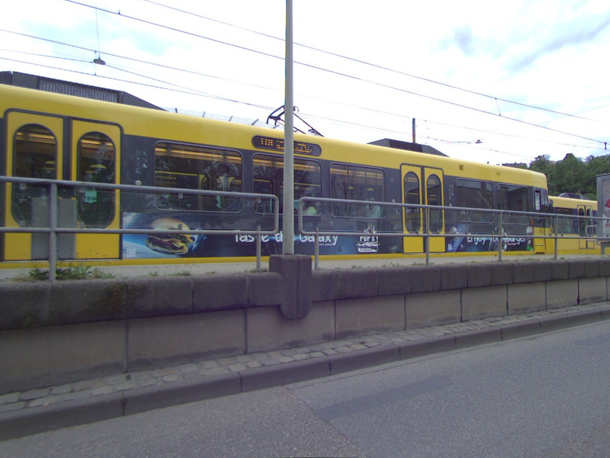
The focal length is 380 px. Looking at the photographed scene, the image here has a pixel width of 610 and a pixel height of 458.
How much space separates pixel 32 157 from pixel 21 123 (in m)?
2.52

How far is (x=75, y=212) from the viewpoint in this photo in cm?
360

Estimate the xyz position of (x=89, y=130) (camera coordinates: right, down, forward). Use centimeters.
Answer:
(-324, -142, 577)

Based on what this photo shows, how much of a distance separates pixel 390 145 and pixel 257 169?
336 centimetres

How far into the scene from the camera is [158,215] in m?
6.17

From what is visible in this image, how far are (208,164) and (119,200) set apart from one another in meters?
3.18

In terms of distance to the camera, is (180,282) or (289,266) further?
(289,266)

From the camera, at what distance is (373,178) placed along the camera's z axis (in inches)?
435

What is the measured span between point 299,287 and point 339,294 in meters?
0.57

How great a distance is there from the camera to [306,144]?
24.9 ft

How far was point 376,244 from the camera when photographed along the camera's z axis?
830cm

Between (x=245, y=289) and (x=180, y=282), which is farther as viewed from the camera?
(x=245, y=289)

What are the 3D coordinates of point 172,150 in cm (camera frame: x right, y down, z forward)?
(-286, -164, 825)

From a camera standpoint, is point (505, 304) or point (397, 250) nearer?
point (505, 304)

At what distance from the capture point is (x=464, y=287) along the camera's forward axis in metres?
6.03

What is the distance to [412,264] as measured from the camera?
5.45 m

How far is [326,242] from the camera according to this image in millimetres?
7698

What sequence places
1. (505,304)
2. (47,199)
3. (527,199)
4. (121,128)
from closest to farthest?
1. (47,199)
2. (121,128)
3. (505,304)
4. (527,199)

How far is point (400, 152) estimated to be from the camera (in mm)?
8748

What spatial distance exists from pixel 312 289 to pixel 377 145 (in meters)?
4.94

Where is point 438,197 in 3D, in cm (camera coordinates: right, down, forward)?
(335, -75, 930)

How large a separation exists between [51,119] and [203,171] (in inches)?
146

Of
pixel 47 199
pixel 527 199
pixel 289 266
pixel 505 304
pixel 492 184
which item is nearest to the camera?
pixel 47 199
